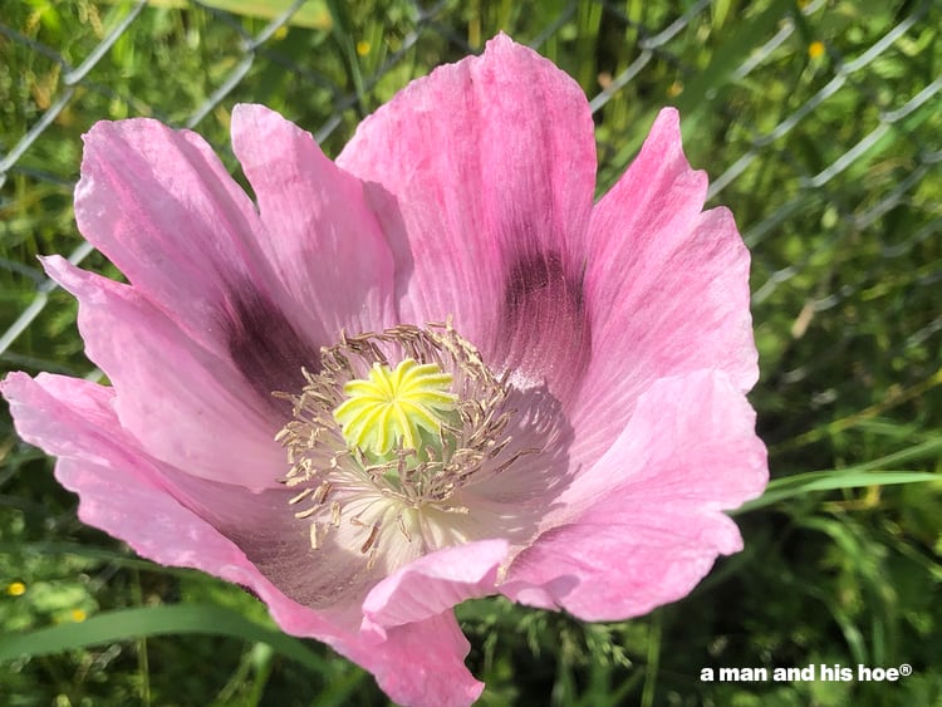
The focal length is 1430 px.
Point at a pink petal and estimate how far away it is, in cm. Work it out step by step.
Position in the image: (489, 206)
Opposite edges: (459, 63), (529, 379)
Size in the image = sqrt((529 - 459)^2 + (379 - 63)^2) = 324 px
Physical size ≈ 4.2 cm
Depth = focal length * physical size / size in the image = 1430 * 4.2 / 324 = 18.5 cm
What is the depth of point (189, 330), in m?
0.184
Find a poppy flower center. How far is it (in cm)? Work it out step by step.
Position in the image: (396, 442)
Opposite edges: (315, 548), (464, 339)
Size in the image = sqrt((464 - 315)^2 + (548 - 339)^2) = 257 px
Physical size ≈ 3.4 cm
Depth = focal length * physical size / size in the image = 1430 * 3.4 / 257 = 18.9 cm
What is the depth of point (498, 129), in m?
0.179
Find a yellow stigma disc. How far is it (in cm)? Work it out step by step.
Position in the image: (395, 406)
Opposite edges: (342, 428), (451, 381)
Size in the image = sqrt((451 - 342)^2 + (428 - 381)^2) = 119 px
Physical size ≈ 1.6 cm
Depth = focal length * physical size / size in the image = 1430 * 1.6 / 119 = 19.2 cm
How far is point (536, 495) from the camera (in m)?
0.189
